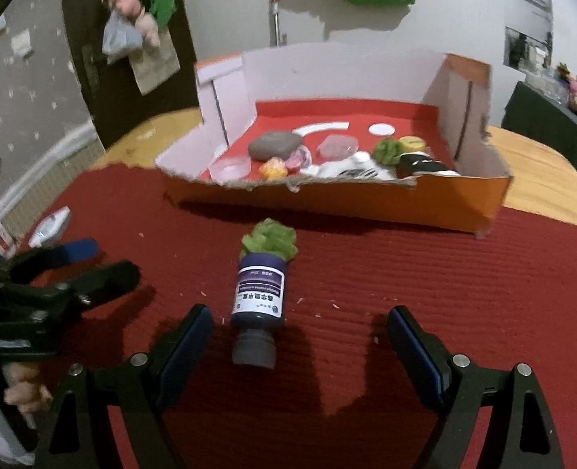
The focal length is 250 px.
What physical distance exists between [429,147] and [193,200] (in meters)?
0.23

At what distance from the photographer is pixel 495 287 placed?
11.0 centimetres

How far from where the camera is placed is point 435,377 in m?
0.06

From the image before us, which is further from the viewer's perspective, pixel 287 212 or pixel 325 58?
pixel 325 58

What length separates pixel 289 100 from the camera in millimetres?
280

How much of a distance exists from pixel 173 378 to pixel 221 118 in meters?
0.27

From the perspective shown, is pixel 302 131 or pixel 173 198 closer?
pixel 173 198

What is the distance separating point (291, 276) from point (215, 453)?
0.10 metres

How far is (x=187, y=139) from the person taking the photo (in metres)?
0.22

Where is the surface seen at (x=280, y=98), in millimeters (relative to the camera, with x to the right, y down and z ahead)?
(-12, -169, 279)

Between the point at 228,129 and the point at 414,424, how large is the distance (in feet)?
1.02

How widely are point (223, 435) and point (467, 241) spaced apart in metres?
0.18

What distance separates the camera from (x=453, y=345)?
0.314 ft

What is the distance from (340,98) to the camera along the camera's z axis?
264 millimetres

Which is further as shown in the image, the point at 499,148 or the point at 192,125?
the point at 192,125

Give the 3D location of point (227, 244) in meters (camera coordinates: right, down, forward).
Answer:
(-0.041, 0.007, 0.165)

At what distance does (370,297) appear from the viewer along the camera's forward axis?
12.4 cm

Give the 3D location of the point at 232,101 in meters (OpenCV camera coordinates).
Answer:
(-0.068, -0.159, 0.265)

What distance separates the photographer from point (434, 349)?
69 mm

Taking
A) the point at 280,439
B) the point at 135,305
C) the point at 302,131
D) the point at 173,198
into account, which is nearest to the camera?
the point at 280,439

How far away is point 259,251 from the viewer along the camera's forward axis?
0.13 m

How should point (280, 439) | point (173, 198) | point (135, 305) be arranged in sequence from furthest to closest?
point (173, 198)
point (135, 305)
point (280, 439)

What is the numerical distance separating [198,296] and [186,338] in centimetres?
6.1
